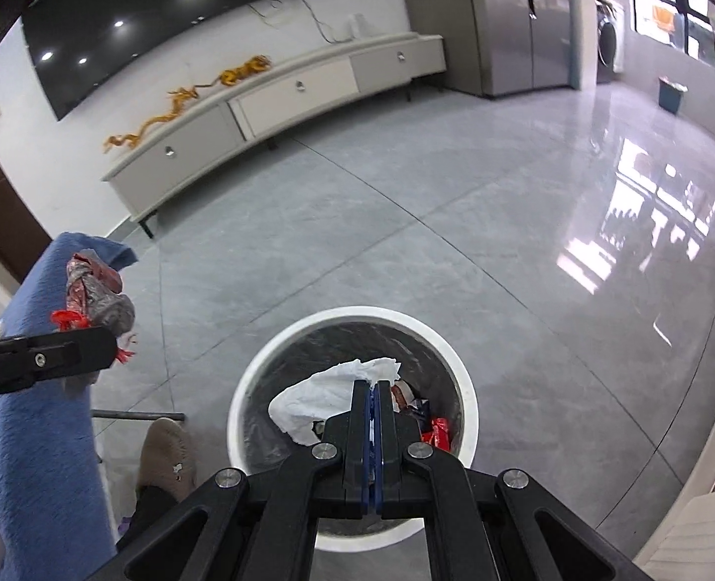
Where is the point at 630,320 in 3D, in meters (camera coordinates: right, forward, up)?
(0.588, 0.466, -0.053)

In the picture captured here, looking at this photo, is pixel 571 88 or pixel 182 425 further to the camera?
pixel 571 88

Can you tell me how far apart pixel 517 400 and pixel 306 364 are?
364 millimetres

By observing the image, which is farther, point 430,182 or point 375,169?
point 375,169

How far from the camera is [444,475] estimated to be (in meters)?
0.07

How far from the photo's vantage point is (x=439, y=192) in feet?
2.81

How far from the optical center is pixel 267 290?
2.524ft

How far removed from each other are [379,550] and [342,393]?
0.42 metres

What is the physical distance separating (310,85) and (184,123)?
579 millimetres

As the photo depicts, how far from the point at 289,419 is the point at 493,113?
5.089ft

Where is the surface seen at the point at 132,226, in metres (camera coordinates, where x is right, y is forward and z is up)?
(-1.263, 1.356, 0.379)

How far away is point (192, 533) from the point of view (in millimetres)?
48

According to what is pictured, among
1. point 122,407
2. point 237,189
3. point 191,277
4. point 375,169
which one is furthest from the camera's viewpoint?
point 237,189

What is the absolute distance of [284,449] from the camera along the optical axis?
315 millimetres

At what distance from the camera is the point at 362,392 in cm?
11.6

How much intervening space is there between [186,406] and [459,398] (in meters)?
0.64

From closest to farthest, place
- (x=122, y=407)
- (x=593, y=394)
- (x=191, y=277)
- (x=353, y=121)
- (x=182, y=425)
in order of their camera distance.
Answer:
1. (x=593, y=394)
2. (x=182, y=425)
3. (x=122, y=407)
4. (x=191, y=277)
5. (x=353, y=121)

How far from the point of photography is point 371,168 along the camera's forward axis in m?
1.03

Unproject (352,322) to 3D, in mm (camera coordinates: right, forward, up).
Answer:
(-5, 333, -35)

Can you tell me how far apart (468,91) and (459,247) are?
127.6 centimetres

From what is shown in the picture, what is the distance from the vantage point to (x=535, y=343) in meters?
0.51

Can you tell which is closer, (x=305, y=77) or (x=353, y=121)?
(x=305, y=77)

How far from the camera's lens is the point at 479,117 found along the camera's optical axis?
3.854 ft
